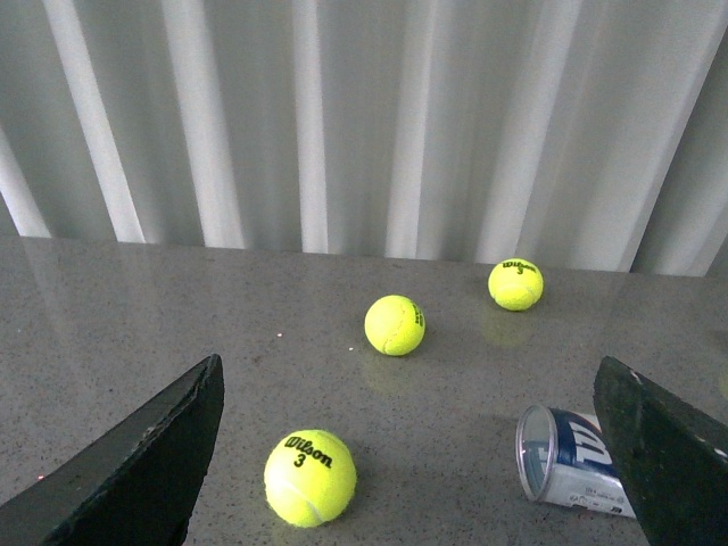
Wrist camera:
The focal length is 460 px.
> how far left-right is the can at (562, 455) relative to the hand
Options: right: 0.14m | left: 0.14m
right: 0.14m
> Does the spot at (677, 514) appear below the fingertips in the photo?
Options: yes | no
yes
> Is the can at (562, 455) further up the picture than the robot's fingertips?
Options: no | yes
no
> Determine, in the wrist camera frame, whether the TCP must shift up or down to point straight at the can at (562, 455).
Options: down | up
down
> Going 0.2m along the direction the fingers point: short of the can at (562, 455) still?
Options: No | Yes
No
